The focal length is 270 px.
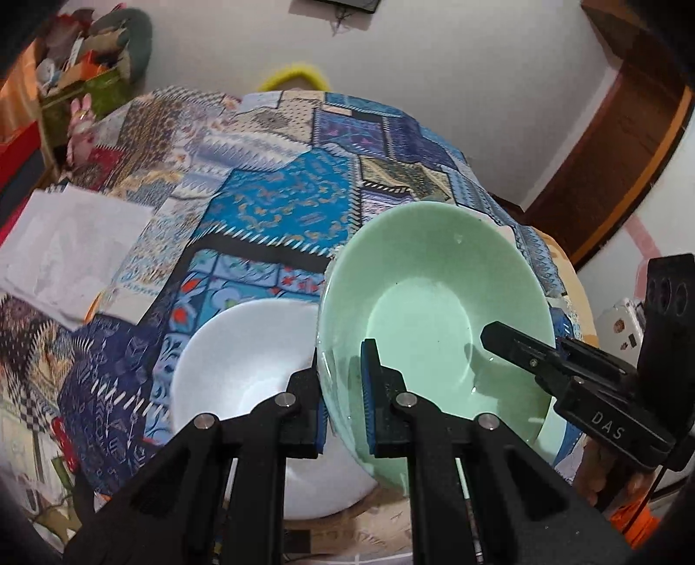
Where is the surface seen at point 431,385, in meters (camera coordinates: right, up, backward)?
(0.045, -0.056, -0.131)

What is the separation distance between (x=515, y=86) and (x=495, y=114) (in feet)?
0.894

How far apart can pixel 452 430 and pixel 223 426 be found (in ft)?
0.223

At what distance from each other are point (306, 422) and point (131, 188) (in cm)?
62.9

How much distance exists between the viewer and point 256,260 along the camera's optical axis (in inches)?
10.21

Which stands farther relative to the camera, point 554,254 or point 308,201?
point 554,254

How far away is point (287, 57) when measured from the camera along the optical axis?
3.179 ft

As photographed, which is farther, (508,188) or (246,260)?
(508,188)

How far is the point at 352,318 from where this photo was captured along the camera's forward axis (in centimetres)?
12.3

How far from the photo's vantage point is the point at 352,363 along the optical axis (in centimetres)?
11.9

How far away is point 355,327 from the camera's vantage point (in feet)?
0.415

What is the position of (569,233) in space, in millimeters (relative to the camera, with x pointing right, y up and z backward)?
(1692, 363, -1495)

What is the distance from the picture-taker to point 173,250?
0.270 meters

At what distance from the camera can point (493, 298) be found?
0.471 feet

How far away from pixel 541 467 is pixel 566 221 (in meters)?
2.278

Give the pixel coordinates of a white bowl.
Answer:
[243, 370]

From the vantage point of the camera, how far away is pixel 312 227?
12.44 inches

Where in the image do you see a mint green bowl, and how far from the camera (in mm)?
(435,304), 147 mm
